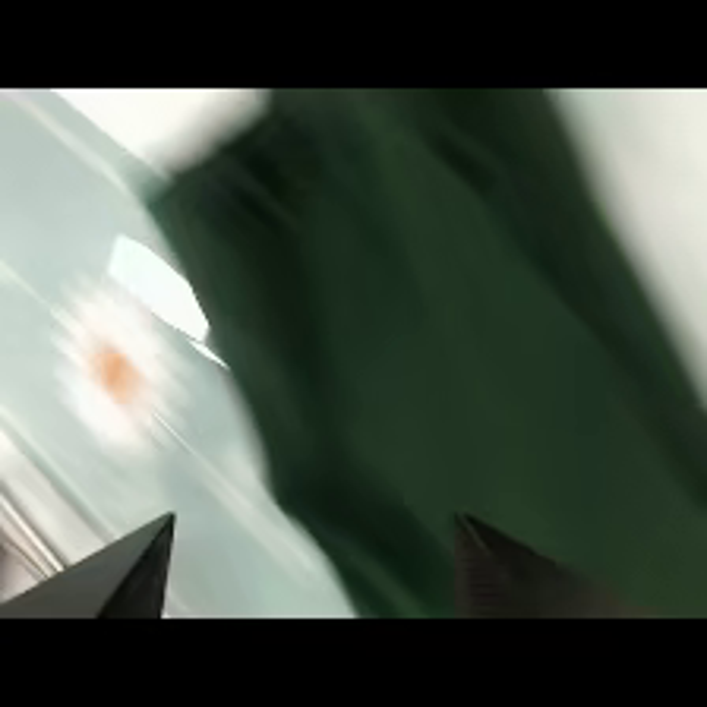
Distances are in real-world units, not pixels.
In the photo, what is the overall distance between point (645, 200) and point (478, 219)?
0.210ft

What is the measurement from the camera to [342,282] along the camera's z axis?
0.348m

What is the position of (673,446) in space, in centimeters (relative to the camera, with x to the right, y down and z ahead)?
(13.9, 2.0, 27.6)

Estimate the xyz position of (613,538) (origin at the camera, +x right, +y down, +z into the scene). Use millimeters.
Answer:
(128, 60, 301)

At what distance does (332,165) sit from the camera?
13.07 inches

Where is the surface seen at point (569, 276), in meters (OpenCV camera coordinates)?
(0.101, -0.045, 0.279)

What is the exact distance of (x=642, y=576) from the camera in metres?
0.298

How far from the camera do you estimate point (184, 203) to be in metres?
0.398

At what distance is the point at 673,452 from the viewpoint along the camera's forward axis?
0.907 feet

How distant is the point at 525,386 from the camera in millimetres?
306

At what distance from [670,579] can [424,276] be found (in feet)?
0.526

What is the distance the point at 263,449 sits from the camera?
0.416 meters

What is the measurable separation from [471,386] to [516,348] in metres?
0.028

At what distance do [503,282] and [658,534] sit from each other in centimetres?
11.9

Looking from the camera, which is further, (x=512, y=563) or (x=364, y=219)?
(x=364, y=219)

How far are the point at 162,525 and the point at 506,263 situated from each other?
0.182 metres

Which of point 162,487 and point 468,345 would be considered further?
point 162,487

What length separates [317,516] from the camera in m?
0.405

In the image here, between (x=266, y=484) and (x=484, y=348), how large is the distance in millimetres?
167

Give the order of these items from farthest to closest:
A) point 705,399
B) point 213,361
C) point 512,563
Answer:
1. point 213,361
2. point 705,399
3. point 512,563

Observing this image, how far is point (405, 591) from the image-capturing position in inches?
15.03

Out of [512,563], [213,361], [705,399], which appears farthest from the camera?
[213,361]

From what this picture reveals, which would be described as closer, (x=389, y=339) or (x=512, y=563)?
(x=512, y=563)
